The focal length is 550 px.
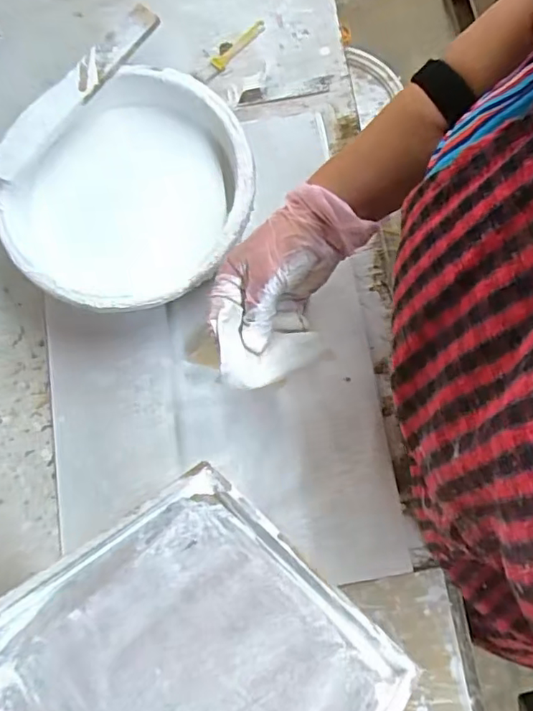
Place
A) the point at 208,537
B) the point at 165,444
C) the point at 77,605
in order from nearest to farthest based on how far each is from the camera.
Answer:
the point at 77,605
the point at 208,537
the point at 165,444

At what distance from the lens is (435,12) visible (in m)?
1.325

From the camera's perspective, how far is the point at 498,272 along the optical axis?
0.624ft

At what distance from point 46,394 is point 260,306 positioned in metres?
0.267

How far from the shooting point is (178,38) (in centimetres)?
57.0

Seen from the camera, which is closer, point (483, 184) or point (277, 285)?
point (483, 184)

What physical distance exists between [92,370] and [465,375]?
39.4 cm

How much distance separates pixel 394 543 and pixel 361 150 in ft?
1.090

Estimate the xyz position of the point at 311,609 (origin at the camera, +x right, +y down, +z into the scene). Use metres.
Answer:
(0.018, 0.092, 0.214)

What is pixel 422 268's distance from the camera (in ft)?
0.745

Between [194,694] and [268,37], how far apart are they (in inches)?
23.80

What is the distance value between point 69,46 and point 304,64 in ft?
0.854

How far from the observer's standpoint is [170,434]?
20.26 inches

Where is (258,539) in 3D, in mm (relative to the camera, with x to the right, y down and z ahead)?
(-2, 70, 227)

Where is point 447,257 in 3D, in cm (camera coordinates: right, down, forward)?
(7.2, -4.0, 21.1)

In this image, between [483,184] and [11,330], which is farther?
[11,330]

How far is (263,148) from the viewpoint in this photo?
0.553m

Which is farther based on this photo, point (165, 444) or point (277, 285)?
point (165, 444)

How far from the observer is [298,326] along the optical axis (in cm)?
42.3

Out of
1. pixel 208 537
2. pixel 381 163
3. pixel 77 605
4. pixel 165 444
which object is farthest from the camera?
pixel 165 444

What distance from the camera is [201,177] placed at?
1.727 feet

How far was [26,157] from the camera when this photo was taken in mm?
467

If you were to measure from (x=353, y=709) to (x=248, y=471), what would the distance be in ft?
1.032
